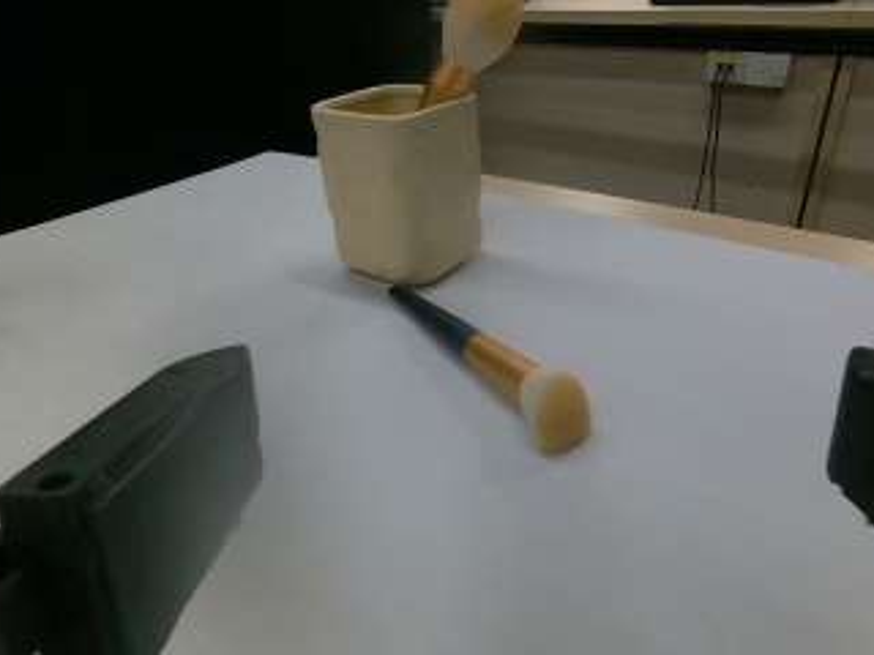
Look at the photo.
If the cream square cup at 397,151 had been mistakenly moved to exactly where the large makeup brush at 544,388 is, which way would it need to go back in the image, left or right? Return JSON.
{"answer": "left"}
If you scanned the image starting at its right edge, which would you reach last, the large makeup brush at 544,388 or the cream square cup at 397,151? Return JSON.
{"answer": "the cream square cup"}
